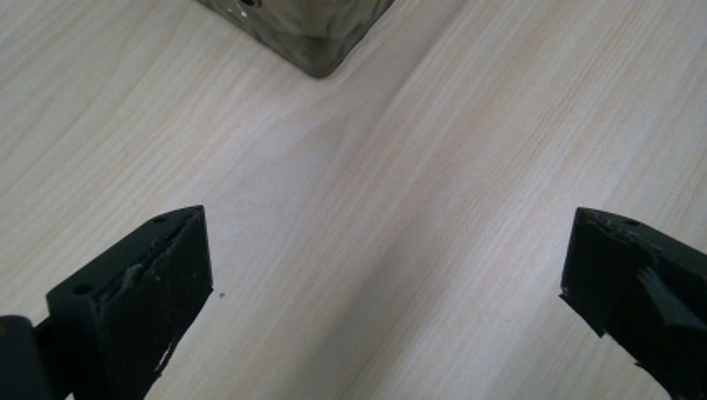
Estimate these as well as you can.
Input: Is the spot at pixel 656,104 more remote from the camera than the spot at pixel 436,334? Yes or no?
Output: Yes.
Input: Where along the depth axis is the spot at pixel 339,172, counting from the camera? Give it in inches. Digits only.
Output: 7.3
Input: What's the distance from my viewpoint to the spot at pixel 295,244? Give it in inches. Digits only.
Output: 6.9
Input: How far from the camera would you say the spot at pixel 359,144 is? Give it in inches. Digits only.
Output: 7.4
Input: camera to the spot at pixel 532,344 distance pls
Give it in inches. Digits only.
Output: 6.4
